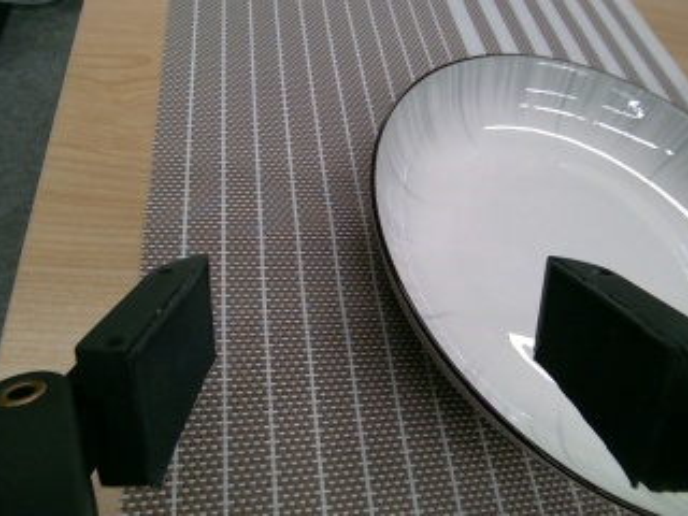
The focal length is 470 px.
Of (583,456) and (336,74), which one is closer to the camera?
(583,456)

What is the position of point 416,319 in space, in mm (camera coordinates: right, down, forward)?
(19, 16, 122)

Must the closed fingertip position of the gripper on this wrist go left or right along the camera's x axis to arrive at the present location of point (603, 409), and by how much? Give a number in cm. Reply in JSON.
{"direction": "right", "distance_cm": 3.6}

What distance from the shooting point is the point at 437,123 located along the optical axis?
18.5cm

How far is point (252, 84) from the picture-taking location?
0.646 feet

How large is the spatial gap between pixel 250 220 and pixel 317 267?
2.9cm

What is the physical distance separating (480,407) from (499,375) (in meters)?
0.03

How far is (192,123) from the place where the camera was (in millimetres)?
179

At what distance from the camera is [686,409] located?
6.5 cm

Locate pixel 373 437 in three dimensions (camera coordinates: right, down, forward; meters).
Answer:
(0.008, 0.052, 0.134)

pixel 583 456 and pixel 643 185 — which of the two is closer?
pixel 583 456

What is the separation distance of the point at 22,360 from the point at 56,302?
0.02 m

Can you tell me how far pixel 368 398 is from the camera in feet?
0.46

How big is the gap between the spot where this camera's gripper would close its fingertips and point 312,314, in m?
0.04

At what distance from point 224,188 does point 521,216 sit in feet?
0.39

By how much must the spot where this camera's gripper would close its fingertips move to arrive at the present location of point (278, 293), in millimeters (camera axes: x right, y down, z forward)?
(-29, 4, 37)

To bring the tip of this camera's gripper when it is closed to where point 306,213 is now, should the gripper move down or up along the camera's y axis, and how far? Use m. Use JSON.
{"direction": "up", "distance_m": 0.024}

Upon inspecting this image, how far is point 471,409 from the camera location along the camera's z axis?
0.479 ft

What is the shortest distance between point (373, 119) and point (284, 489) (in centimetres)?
14.8

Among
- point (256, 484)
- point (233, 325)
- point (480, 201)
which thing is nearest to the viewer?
point (256, 484)

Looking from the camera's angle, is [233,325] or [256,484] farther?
[233,325]

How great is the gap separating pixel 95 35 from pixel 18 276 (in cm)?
11.4

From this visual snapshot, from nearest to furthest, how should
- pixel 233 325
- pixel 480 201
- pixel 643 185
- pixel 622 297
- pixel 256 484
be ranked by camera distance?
pixel 622 297 < pixel 256 484 < pixel 233 325 < pixel 480 201 < pixel 643 185

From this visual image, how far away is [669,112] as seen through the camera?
20.4cm

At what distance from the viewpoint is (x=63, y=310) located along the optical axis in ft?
0.43

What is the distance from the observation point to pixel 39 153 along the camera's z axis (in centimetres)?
89.2

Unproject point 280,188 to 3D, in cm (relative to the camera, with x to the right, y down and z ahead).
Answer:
(-2.4, -2.6, 17.2)
